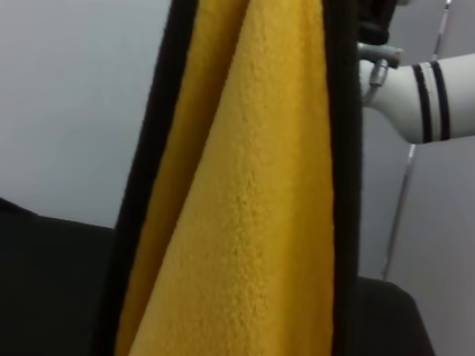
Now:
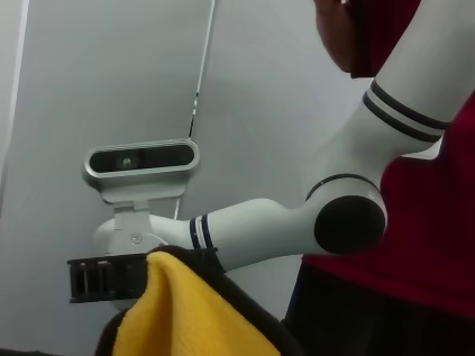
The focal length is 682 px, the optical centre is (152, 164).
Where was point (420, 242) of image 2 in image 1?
out of view
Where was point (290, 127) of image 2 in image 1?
out of view
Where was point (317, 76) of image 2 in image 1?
out of view
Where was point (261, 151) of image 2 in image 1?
out of view
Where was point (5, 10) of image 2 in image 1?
out of view
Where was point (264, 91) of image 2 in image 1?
out of view
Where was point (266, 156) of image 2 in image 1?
out of view
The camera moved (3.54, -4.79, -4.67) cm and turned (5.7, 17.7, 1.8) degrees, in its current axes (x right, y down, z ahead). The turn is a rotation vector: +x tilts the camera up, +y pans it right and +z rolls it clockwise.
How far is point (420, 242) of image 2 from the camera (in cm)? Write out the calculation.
Same point in image 1: out of view, so can't triangulate
Depth by eye ≈ 86.9 cm
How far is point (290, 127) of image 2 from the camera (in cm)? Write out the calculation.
Same point in image 1: out of view, so can't triangulate
Depth by eye ≈ 137.8 cm
